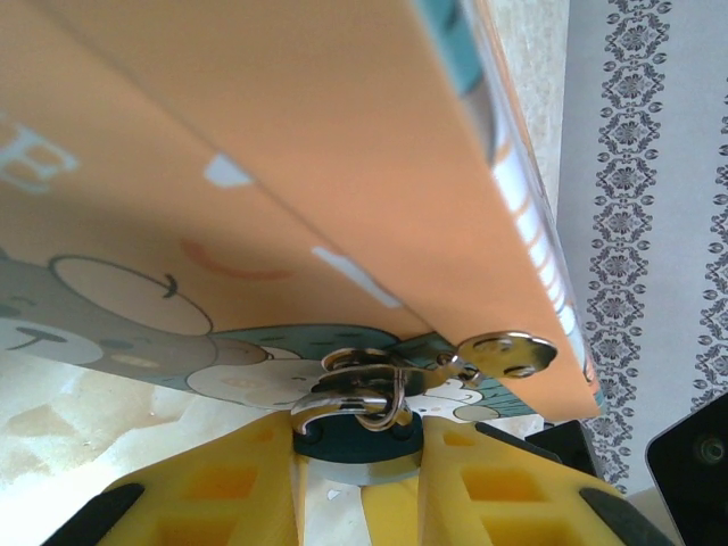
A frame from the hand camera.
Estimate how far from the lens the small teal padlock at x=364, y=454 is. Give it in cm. about 8.2 centimetres
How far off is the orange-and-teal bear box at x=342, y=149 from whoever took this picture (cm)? about 3.9 centimetres
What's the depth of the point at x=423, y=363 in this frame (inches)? about 3.2 inches
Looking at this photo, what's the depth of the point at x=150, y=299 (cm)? about 6.6 centimetres
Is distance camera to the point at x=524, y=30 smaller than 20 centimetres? no
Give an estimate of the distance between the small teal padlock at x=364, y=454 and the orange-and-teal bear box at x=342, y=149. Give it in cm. about 6.2 centimetres
